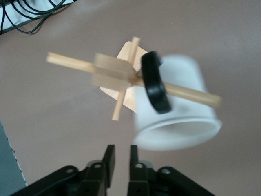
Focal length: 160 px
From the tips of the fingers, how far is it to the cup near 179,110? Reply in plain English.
The gap is 7.7cm.

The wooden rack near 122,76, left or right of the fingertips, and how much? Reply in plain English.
About 0.3cm to the right, I think.

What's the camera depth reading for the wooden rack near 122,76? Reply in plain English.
I'd estimate 12.8cm.

